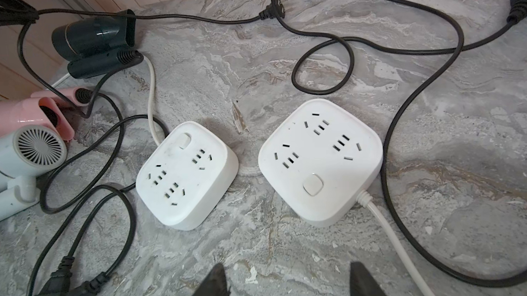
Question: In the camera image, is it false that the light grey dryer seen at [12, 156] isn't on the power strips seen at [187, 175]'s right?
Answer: no

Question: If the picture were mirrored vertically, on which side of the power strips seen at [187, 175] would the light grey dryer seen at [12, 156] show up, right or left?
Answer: left

